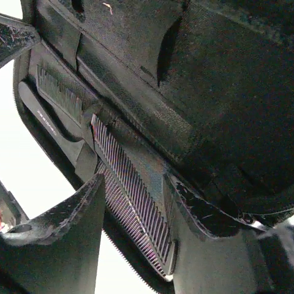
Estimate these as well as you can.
With respect to the gripper tips, the lateral displacement of the handled comb at (34, 102) is 8 centimeters left.
In the pointing direction, the distance still to close between the jaws and the handled comb at (34, 102) is 8 centimeters.
From the lens, the straight flat comb at (133, 193) is about 15 centimeters away.
